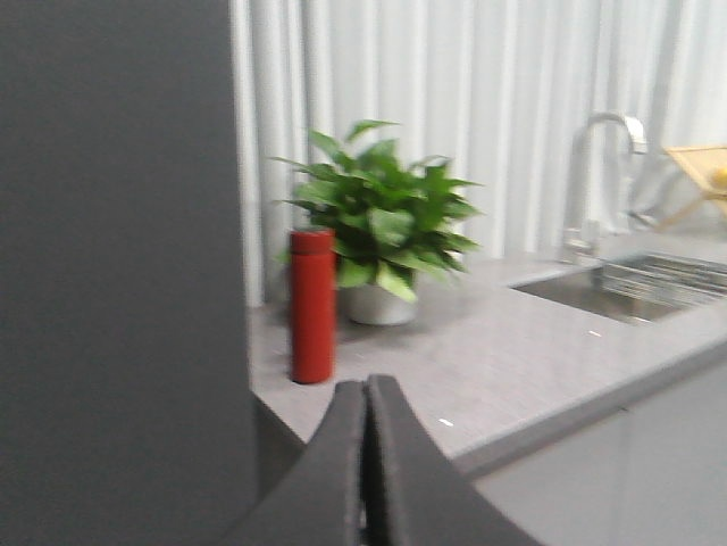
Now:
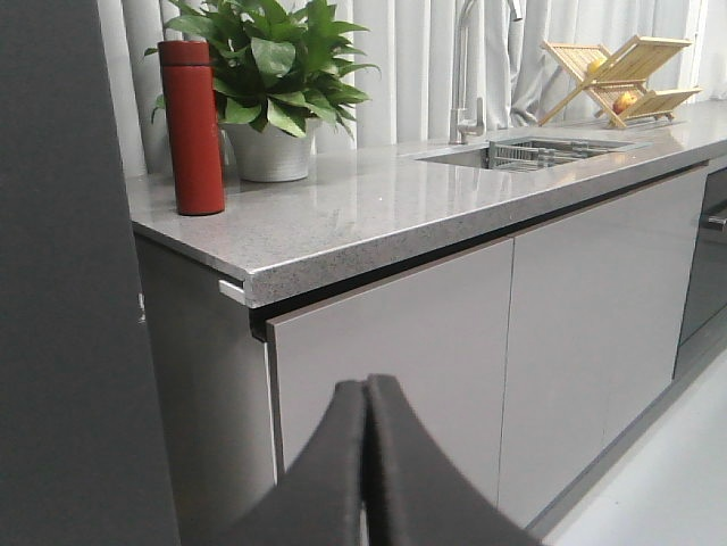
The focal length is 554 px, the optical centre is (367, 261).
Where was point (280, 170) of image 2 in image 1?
[386, 314]
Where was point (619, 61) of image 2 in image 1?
out of view
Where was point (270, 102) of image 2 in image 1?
[383, 264]
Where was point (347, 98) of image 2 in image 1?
[454, 247]
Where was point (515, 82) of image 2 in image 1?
[631, 187]
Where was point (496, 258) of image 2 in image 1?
[611, 438]
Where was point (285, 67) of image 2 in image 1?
[400, 236]
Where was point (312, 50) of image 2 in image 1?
[425, 213]
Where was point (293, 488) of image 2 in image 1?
on the gripper
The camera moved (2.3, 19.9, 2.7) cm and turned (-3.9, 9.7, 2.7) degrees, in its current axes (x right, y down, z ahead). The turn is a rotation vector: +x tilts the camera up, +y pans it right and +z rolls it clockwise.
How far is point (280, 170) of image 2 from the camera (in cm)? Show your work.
In image 1: (386, 314)
Lens distortion: small
Corrected for the turn = (386, 314) rotated by (3.9, -9.7, -2.7) degrees = (293, 278)
Parallax in y = 278 - 170 = 108 px
Pixels from centre = 278 - 261 = 17 px
Depth = (focal length * move down - pixels from centre * move ahead) / parallax = (554 * 19.9 - 17 * 2.7) / 108 = (11024.6 - 45.9) / 108 = 10978.7 / 108 = 101.7 cm
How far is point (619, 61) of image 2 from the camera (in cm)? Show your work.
In image 1: out of view, so can't triangulate
Estimated depth ≈ 168.9 cm
